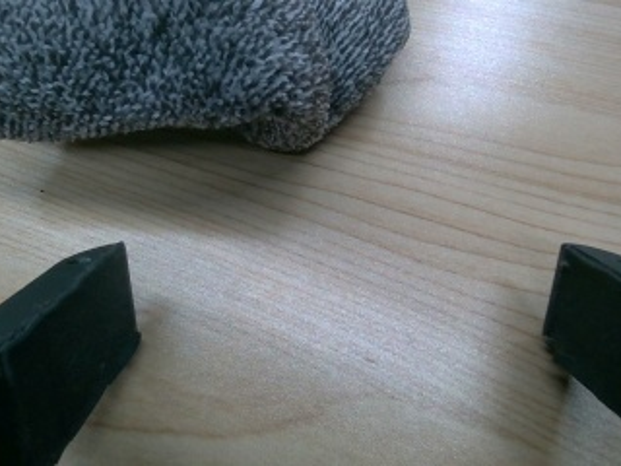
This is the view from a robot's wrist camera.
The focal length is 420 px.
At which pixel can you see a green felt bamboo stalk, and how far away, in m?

can't see any green felt bamboo stalk

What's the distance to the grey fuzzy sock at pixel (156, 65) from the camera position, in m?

0.081

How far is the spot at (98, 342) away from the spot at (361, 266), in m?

0.061

